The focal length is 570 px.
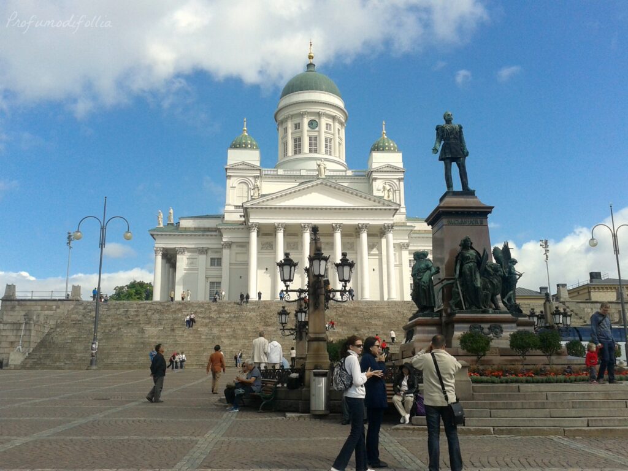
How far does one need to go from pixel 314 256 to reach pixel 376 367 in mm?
6321

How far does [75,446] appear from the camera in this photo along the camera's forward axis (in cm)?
867

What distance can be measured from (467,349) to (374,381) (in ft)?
16.0

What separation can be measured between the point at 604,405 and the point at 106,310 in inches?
1571

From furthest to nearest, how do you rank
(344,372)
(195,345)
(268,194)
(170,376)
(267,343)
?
1. (268,194)
2. (195,345)
3. (170,376)
4. (267,343)
5. (344,372)

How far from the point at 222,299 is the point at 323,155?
24226 mm

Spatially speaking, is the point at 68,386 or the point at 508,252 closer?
the point at 508,252

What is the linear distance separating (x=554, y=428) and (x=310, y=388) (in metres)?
5.13

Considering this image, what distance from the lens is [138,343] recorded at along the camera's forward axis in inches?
1476

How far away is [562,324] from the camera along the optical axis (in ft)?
80.7

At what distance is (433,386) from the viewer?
262 inches

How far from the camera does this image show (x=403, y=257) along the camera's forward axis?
64062 mm

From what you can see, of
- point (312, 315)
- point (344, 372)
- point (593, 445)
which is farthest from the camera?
point (312, 315)

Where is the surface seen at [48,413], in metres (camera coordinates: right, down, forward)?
(-5.89, 3.95, 12.74)

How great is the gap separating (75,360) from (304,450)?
3070 cm

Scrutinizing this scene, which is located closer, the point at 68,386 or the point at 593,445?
the point at 593,445

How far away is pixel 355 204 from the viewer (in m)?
58.8

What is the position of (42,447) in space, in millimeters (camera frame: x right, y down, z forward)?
(-4068, 3176, 8617)

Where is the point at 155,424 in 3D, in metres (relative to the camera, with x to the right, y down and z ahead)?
(-3.09, 3.68, 11.22)

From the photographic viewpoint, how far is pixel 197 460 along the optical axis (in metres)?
7.70

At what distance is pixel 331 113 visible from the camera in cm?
7569

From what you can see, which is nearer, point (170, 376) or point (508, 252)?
point (508, 252)

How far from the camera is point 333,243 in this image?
59.5 meters
